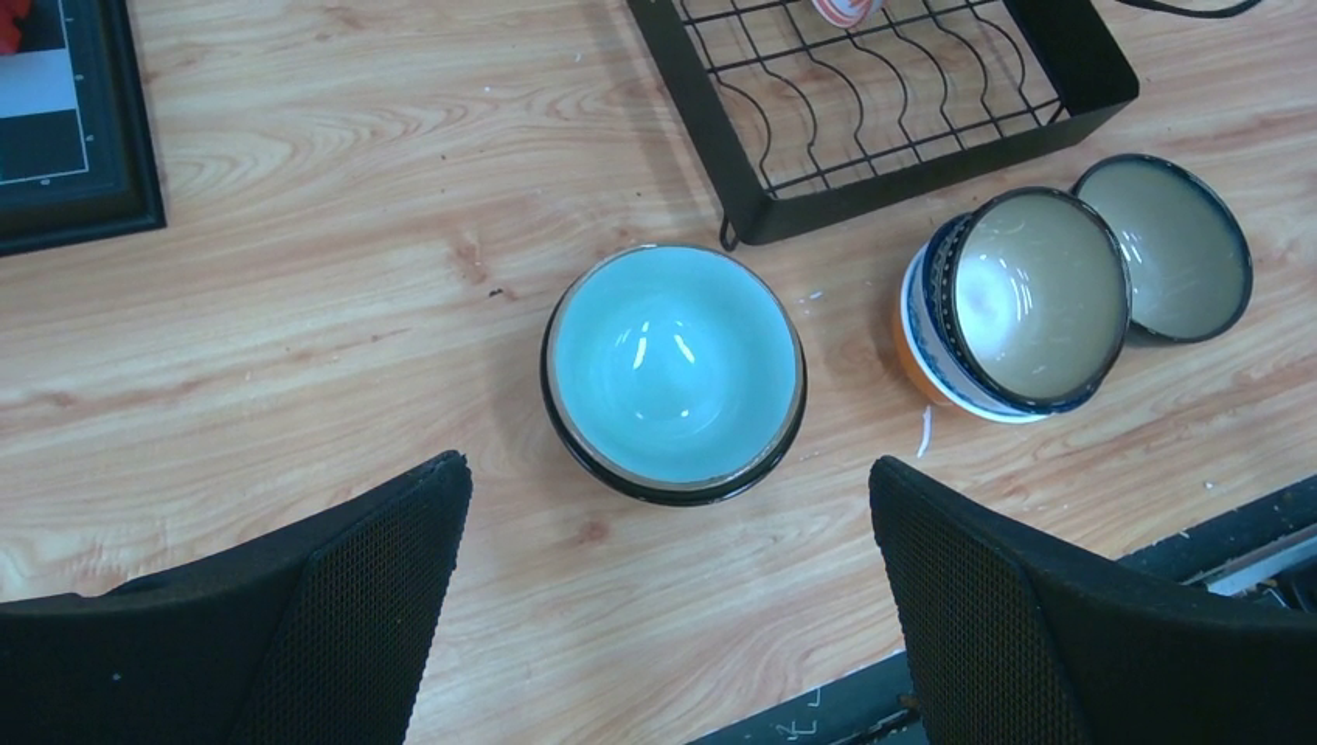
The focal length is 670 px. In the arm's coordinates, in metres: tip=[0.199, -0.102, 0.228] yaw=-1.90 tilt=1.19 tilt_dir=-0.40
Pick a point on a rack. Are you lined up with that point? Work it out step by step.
Rack: at (844, 120)
Going straight down, the gripper lands at: (600, 540)
Gap right in the picture ≈ 0.148 m
Gap up in the picture ≈ 0.278 m
Picture right, in the arm's axes = (cos(yaw), sin(yaw)) = (cos(-1.90), sin(-1.90)) = (-0.323, -0.946)
Picture up, in the arm's axes = (-sin(yaw), cos(yaw)) = (0.946, -0.323)
Move = gap right × picture right + gap up × picture up = 0.148 × (-0.323, -0.946) + 0.278 × (0.946, -0.323) = (0.215, -0.230) m
New position = tip + move = (0.199, -0.102) + (0.215, -0.230) = (0.414, -0.332) m
Length of the move = √(0.215² + (-0.230)²) = 0.315 m
Lined up (within 0.02 m)? 0.315 ≥ 0.02, so no
